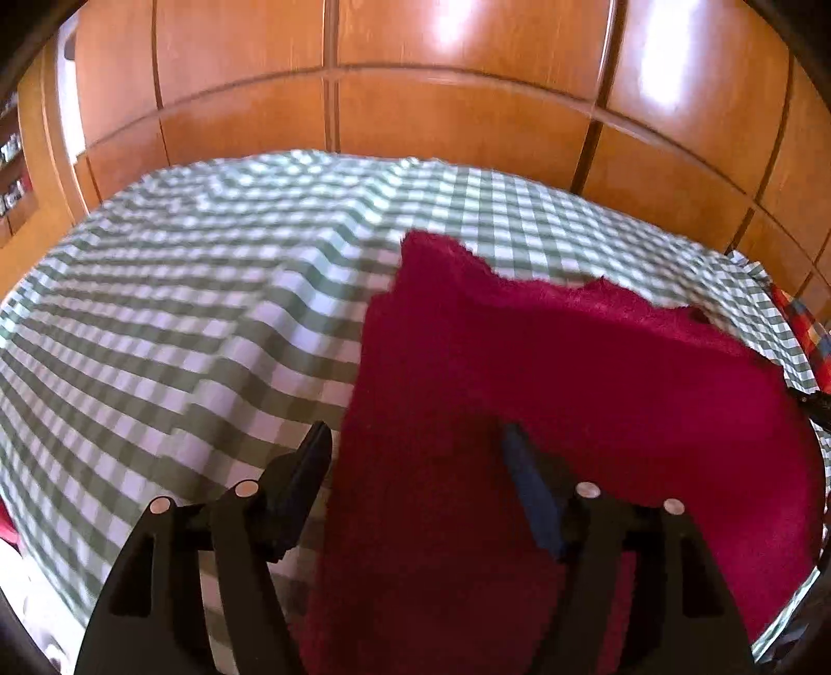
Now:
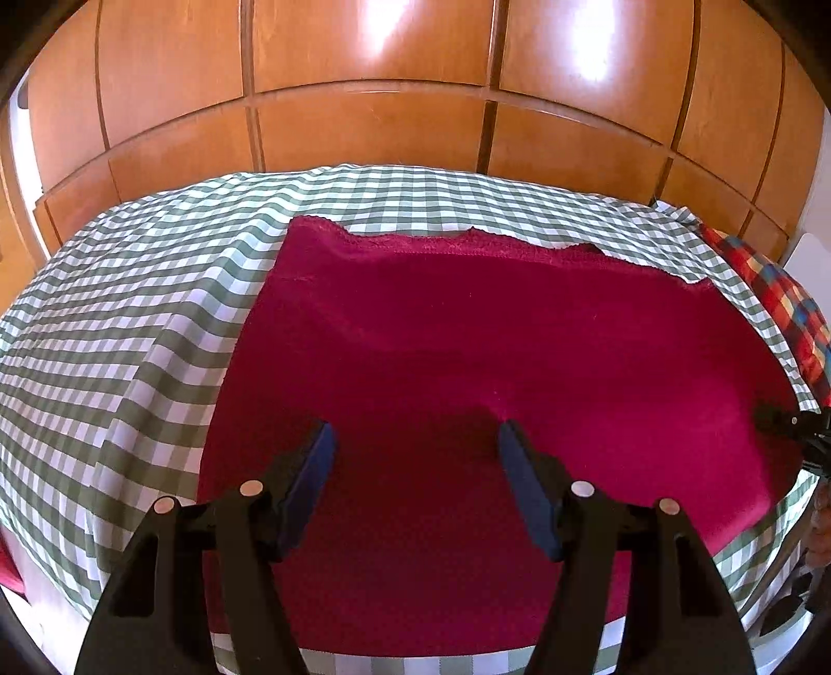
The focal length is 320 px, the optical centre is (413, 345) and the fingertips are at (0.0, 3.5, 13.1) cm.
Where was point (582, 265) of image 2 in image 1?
[705, 343]
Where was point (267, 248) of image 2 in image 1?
[357, 256]
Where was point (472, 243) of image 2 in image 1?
[616, 305]
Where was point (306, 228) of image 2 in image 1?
[432, 249]
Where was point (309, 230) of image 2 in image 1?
[436, 253]
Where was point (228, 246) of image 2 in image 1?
[305, 243]
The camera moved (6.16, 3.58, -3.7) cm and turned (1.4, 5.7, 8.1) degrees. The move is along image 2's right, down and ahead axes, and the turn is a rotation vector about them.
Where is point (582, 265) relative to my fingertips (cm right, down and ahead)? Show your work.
In image 1: (705, 343)
Lens distortion: too large to triangulate
Depth by eye ≈ 21.5 cm
Right of the camera ≈ 13.0 cm
Down from the camera ≈ -6.2 cm
From the fingertips = (right, down, depth) - fingertips = (13.0, -6.2, 21.5) - (0.0, 3.5, 13.1) = (13.0, -9.7, 8.4) cm
Is that point where the fingertips would close? no
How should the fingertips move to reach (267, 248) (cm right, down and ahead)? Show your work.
In image 1: (357, 256)
Lens distortion: too large to triangulate
Depth by eye ≈ 26.5 cm
Right of the camera ≈ -13.6 cm
Down from the camera ≈ -9.0 cm
From the fingertips = (right, down, depth) - fingertips = (-13.6, -9.0, 26.5) - (0.0, 3.5, 13.1) = (-13.6, -12.5, 13.4) cm
Is that point where the fingertips would close? no
